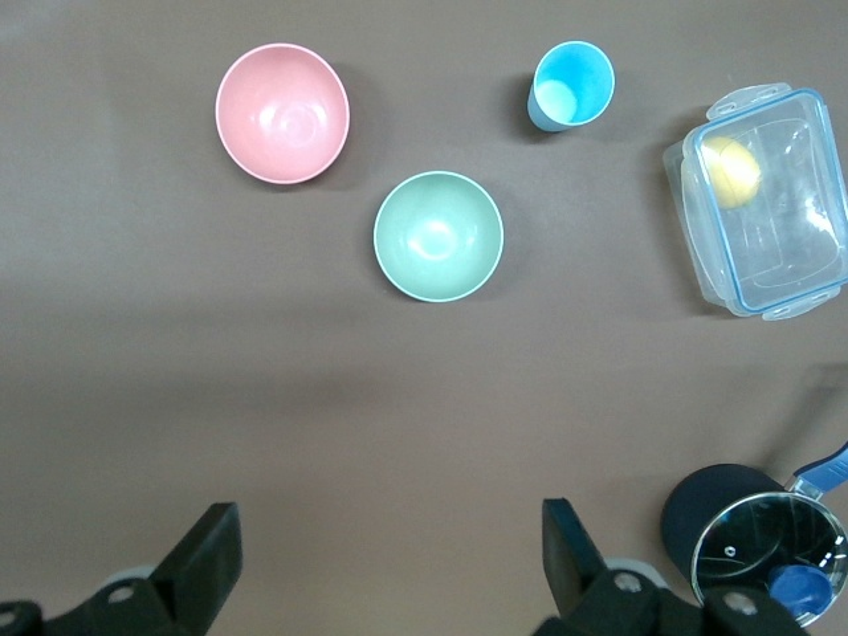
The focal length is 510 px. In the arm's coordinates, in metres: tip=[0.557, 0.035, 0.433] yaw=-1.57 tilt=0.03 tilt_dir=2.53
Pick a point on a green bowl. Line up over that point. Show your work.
Green bowl: pixel (437, 228)
Where the gripper would land: (421, 318)
Gap right in the image ≈ 0.021 m
Gap up in the image ≈ 0.102 m
Image right, in the arm's axes = (cos(yaw), sin(yaw)) = (cos(-1.57), sin(-1.57)) = (0.001, -1.000)
Image up, in the arm's axes = (-sin(yaw), cos(yaw)) = (1.000, 0.001)
Move = gap right · image right + gap up · image up = 0.021 · (0.001, -1.000) + 0.102 · (1.000, 0.001) = (0.102, -0.021) m
New position = tip + move = (0.557, 0.035) + (0.102, -0.021) = (0.659, 0.014) m
Length of the move = √(0.102² + (-0.021)²) = 0.104 m
Already lined up (within 0.02 m)? 0.104 ≥ 0.02, so no
